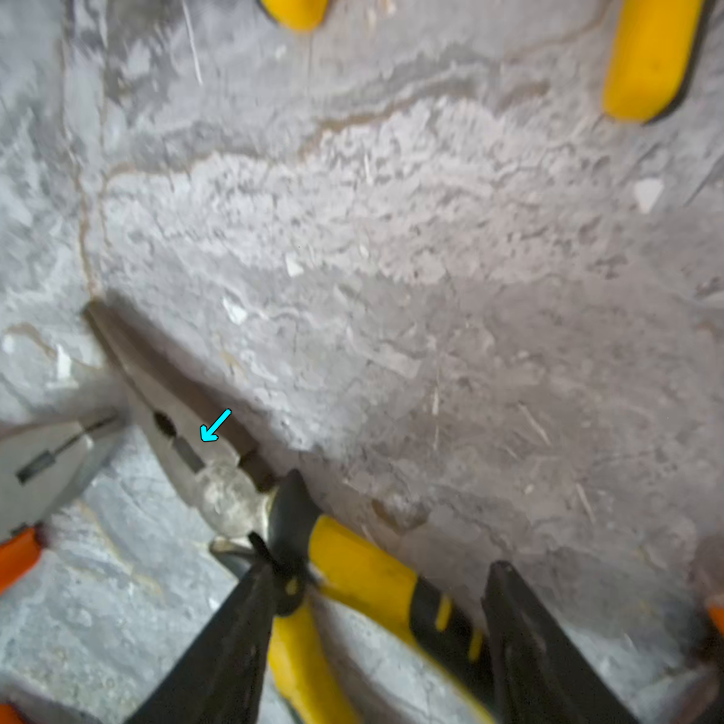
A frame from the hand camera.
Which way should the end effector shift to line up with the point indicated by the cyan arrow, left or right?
left
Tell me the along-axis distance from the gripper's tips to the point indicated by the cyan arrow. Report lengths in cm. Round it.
about 2 centimeters
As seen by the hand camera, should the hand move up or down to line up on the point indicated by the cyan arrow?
up
